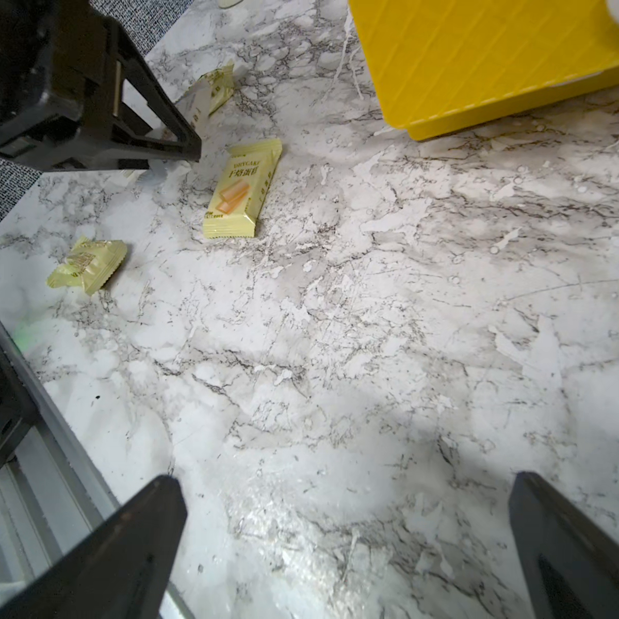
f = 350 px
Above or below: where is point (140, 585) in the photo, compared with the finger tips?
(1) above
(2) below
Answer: (2)
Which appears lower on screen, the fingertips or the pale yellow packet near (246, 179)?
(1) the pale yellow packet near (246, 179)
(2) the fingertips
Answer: (2)
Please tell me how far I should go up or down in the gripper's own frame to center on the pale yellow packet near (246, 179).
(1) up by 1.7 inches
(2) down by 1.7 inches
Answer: (1)
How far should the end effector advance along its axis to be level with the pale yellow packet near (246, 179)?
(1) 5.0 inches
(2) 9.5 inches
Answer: (2)
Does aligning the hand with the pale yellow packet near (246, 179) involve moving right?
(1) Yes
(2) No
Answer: (2)
